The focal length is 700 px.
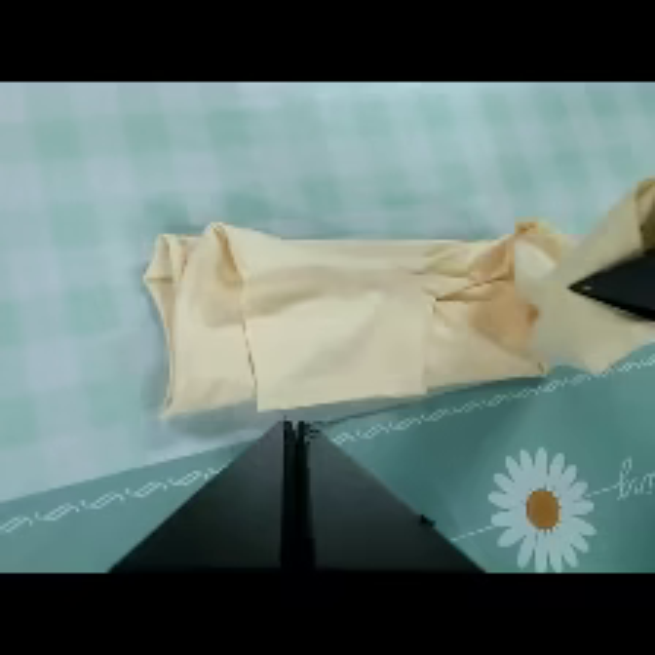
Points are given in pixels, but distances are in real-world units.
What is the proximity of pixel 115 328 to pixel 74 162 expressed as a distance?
0.151 m

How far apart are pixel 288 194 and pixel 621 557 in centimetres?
48.4

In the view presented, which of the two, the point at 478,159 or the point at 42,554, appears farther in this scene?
the point at 478,159

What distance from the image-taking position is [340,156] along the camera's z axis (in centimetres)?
69.4

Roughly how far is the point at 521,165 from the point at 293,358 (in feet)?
1.154

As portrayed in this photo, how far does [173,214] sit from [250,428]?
0.657 ft

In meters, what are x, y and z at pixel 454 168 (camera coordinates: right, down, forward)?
(0.157, -0.180, 0.738)

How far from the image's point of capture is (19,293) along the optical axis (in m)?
0.565

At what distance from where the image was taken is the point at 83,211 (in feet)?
1.958

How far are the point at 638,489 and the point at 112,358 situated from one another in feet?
1.776

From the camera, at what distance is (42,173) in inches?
23.32

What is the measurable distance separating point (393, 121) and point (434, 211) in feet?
0.342

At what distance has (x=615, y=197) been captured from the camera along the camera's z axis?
2.640 ft

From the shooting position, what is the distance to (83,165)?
1.988ft

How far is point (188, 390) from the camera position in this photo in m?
0.593

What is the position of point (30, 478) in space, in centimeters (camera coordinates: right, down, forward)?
(-21.0, 10.7, 53.8)

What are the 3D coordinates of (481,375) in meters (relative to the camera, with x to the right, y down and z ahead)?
(0.173, 0.036, 0.692)

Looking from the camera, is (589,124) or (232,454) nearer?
(232,454)

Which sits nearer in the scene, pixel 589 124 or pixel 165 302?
pixel 165 302

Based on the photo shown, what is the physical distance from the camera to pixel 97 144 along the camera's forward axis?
615mm

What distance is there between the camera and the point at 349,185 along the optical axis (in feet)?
2.264
